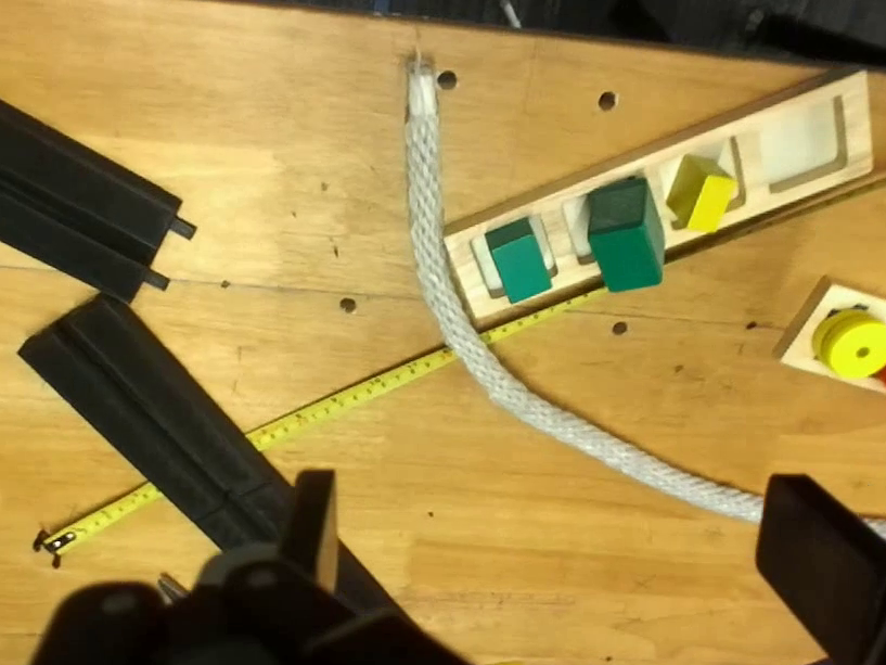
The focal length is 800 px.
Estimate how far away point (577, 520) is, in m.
0.548
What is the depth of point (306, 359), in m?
0.469
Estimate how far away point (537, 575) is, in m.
0.577
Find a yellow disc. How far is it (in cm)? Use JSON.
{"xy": [856, 345], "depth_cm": 44.9}
